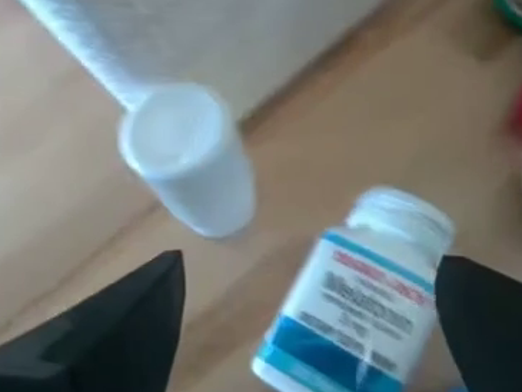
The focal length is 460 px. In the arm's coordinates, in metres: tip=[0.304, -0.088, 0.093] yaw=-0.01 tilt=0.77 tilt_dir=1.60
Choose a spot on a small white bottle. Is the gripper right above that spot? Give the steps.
Small white bottle: at (186, 158)
Spot straight below the gripper: (305, 309)
Gap right in the picture ≈ -0.036 m
Gap up in the picture ≈ 0.041 m
Picture right, in the arm's axes = (cos(yaw), sin(yaw)) = (cos(-0.01), sin(-0.01)) = (1.000, -0.010)
Picture up, in the arm's axes = (-sin(yaw), cos(yaw)) = (0.010, 1.000)
Move = gap right · picture right + gap up · picture up = -0.036 · (1.000, -0.010) + 0.041 · (0.010, 1.000) = (-0.036, 0.041) m
Goal = tip + move = (0.304, -0.088) + (-0.036, 0.041) = (0.268, -0.047) m
Length of the move = √((-0.036)² + 0.041²) = 0.055 m
Lined up (within 0.02 m)? 0.055 ≥ 0.02, so no
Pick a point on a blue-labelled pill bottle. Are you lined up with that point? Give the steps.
Blue-labelled pill bottle: at (358, 308)
Spot straight below the gripper: (305, 309)
Gap right in the picture ≈ 0.018 m
Gap up in the picture ≈ 0.000 m
Picture right, in the arm's axes = (cos(yaw), sin(yaw)) = (cos(-0.01), sin(-0.01)) = (1.000, -0.010)
Picture up, in the arm's axes = (-sin(yaw), cos(yaw)) = (0.010, 1.000)
Move = gap right · picture right + gap up · picture up = 0.018 · (1.000, -0.010) + 0.000 · (0.010, 1.000) = (0.018, 0.000) m
Goal = tip + move = (0.304, -0.088) + (0.018, 0.000) = (0.322, -0.088) m
Length of the move = √(0.018² + 0.000²) = 0.018 m
Lined up (within 0.02 m)? 0.018 < 0.02, so yes
